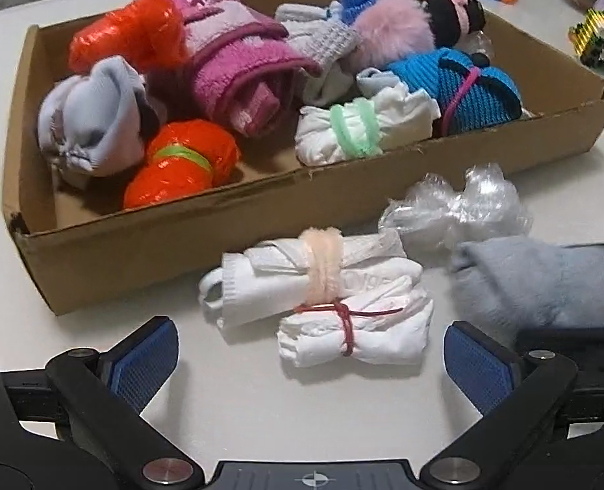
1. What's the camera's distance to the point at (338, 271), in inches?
The depth is 6.9 inches.
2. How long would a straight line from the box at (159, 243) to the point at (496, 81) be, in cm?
Best guess: 18.9 centimeters.
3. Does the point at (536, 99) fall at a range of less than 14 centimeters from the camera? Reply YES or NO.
NO
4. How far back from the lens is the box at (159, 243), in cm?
I'd estimate 16.8 centimeters.
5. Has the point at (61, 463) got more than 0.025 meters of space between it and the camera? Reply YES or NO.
YES
